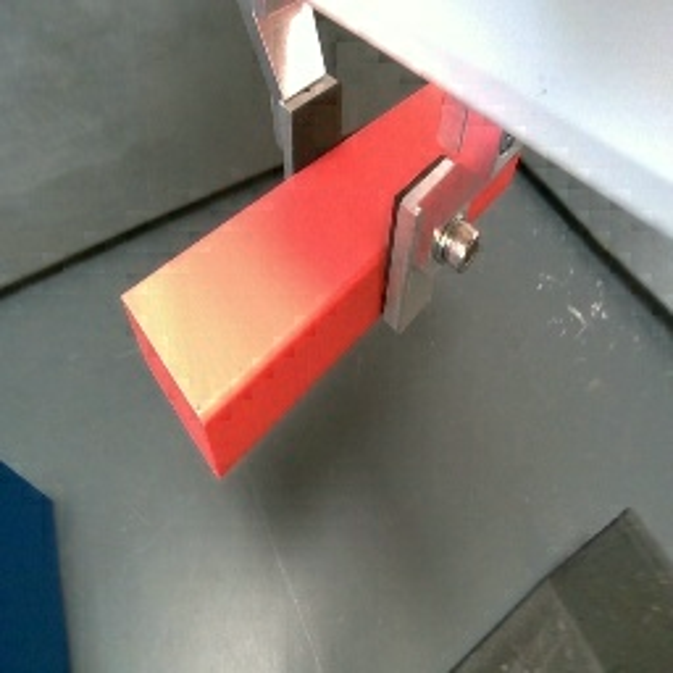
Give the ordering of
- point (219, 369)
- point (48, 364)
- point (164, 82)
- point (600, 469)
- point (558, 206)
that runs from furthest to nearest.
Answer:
1. point (558, 206)
2. point (164, 82)
3. point (48, 364)
4. point (600, 469)
5. point (219, 369)

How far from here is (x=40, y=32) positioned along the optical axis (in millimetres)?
234

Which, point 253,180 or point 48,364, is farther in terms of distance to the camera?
point 253,180

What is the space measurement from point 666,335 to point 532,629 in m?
0.170

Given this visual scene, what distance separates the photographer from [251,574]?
0.185 m

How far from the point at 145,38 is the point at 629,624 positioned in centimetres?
33.6

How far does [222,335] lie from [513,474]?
164 mm

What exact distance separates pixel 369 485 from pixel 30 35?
26.6 cm

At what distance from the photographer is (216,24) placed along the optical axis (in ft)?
0.877

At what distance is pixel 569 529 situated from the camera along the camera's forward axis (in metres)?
0.196

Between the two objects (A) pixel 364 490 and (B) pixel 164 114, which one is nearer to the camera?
(A) pixel 364 490

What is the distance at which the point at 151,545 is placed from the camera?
18.9 centimetres

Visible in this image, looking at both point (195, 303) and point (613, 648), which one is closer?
point (195, 303)

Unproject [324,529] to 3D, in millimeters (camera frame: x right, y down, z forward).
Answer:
(-2, 67, 194)

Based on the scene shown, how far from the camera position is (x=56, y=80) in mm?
240

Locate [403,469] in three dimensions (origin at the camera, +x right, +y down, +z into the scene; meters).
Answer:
(0.038, 0.049, 0.208)

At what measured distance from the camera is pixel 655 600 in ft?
0.511

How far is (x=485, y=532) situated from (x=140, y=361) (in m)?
0.194

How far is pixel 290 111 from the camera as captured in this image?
0.136m

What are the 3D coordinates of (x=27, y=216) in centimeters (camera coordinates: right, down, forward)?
(-18.0, -5.5, 24.4)

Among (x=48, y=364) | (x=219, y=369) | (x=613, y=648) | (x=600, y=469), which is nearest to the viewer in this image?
(x=219, y=369)

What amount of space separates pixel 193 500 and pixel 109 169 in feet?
0.548

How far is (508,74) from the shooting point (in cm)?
6.6
